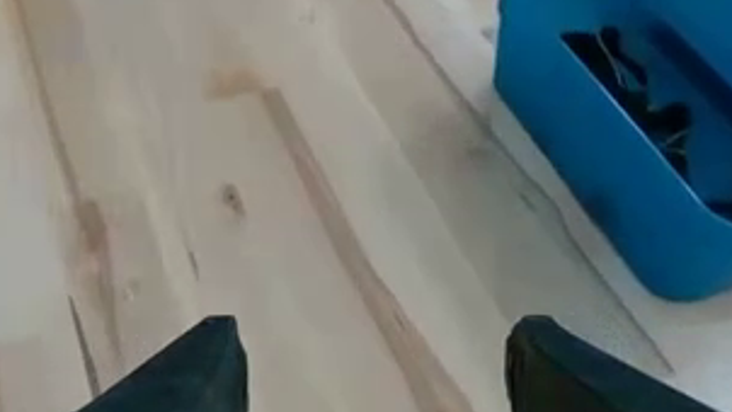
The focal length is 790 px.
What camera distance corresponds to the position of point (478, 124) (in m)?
0.426

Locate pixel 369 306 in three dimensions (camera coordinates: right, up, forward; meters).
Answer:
(0.001, -0.044, 0.346)

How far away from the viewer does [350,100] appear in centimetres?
42.8

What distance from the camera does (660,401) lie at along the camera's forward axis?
0.267ft

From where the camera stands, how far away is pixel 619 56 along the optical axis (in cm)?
42.0

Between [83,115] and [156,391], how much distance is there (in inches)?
13.81

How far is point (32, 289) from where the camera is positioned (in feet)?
1.086

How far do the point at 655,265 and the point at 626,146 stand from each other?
2.15 inches

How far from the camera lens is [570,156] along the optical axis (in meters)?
0.393

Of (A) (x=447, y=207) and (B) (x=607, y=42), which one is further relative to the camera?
(B) (x=607, y=42)

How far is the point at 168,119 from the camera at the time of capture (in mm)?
404

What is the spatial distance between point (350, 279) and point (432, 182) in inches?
2.91

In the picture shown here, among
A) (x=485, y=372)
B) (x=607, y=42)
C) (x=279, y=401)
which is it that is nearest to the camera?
(x=279, y=401)

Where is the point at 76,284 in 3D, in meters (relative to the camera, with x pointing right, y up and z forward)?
(-0.126, -0.034, 0.335)

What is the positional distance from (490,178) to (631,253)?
77mm

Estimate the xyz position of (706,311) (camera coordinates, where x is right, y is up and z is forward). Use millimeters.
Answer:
(153, -48, 365)

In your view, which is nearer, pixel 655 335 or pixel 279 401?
pixel 279 401

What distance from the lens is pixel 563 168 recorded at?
401 millimetres

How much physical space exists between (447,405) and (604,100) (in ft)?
0.488

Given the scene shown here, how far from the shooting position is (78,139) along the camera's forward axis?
1.274 feet

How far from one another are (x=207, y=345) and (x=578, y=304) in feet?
0.957

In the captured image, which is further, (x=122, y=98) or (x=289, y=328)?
(x=122, y=98)

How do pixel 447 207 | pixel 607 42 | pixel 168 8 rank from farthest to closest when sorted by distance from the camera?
1. pixel 168 8
2. pixel 607 42
3. pixel 447 207
